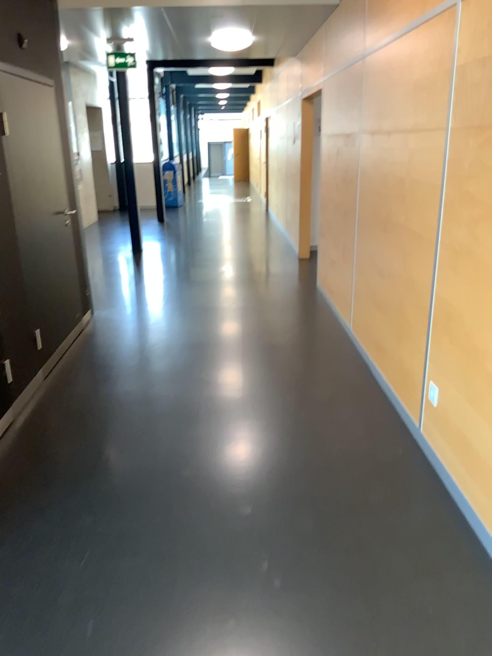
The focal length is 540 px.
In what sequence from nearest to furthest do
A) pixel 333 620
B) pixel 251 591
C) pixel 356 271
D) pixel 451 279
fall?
pixel 333 620, pixel 251 591, pixel 451 279, pixel 356 271

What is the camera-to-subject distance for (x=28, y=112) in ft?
11.2

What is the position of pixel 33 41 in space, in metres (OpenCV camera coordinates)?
(-1.47, -1.94, 3.76)

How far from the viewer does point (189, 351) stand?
14.0 ft

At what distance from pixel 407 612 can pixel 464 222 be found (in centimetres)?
150

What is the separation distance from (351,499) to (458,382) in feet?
2.34

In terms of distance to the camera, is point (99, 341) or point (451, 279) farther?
point (99, 341)

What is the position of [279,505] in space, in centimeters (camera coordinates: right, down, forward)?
(15, 83, 243)

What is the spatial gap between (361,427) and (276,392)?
2.20 feet

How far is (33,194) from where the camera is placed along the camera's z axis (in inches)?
138

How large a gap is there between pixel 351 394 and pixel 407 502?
3.67 feet

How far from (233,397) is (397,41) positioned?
7.47ft

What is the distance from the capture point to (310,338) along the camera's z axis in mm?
4516

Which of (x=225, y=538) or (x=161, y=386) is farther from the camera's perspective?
(x=161, y=386)

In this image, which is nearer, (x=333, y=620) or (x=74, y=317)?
(x=333, y=620)

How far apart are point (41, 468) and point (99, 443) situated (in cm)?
34

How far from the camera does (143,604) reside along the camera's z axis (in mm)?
1908

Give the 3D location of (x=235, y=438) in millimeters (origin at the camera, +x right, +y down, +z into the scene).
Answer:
(-51, 648, 2992)

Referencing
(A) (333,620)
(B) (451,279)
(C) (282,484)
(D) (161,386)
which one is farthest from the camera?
(D) (161,386)

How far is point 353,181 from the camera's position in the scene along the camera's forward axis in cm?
411

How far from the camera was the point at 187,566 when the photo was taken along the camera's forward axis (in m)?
2.08

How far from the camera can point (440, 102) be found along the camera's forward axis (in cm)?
238

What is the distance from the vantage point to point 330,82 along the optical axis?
4.89m
